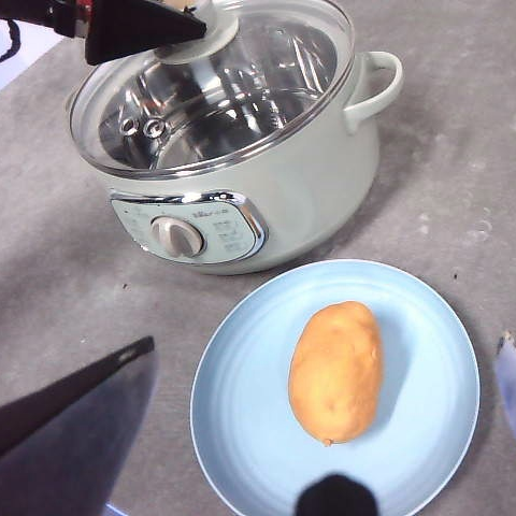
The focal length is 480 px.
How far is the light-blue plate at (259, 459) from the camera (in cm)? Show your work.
Physical size ≈ 20.0 cm
Edges: (192, 388), (478, 388)
Size in pixels = 478 − 192 = 286 px
Distance = focal length × physical size / size in pixels = 480 × 20.0 / 286 = 33.6 cm
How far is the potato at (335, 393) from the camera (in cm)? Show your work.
Physical size ≈ 8.8 cm
Edges: (335, 304), (335, 442)
Size in pixels = 442 − 304 = 138 px
Distance = focal length × physical size / size in pixels = 480 × 8.8 / 138 = 30.6 cm
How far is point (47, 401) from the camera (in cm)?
9.1
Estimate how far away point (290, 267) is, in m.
0.432
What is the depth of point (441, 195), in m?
0.443
